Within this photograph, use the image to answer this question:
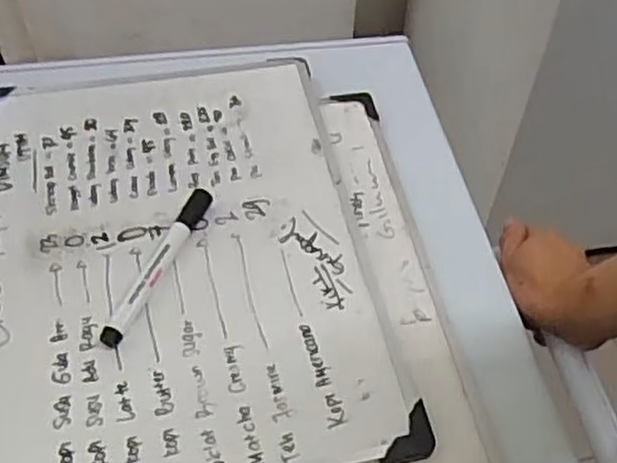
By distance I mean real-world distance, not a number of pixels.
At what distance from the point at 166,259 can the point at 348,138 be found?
0.207 metres

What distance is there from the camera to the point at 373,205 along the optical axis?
615 millimetres

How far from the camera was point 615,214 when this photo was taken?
1.355m

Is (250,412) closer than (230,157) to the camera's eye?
Yes

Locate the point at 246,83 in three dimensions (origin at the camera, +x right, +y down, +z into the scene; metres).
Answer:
(-0.058, -0.138, 0.692)

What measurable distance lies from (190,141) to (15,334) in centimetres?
22.2

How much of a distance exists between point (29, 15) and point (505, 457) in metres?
1.600

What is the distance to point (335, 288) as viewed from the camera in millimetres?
552

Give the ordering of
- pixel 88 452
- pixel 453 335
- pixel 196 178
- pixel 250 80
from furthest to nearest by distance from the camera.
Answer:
1. pixel 250 80
2. pixel 196 178
3. pixel 453 335
4. pixel 88 452

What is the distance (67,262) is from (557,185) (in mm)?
963

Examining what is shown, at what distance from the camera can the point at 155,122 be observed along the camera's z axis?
26.10 inches

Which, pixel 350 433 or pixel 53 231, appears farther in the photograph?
pixel 53 231

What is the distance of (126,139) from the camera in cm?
64.8

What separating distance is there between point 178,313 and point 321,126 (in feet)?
0.746

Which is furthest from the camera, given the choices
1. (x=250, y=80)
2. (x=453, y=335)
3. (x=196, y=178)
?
(x=250, y=80)

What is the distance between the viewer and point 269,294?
0.549 meters

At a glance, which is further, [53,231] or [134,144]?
[134,144]

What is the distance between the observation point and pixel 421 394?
49.8cm

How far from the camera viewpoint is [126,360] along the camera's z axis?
512mm

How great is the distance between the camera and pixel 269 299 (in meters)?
0.546

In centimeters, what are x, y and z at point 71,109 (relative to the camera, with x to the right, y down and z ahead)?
(-21.2, -11.0, 66.8)

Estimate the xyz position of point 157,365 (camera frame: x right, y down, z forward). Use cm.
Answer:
(-10.5, 9.3, 51.0)

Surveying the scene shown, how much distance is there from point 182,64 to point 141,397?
35.2 centimetres
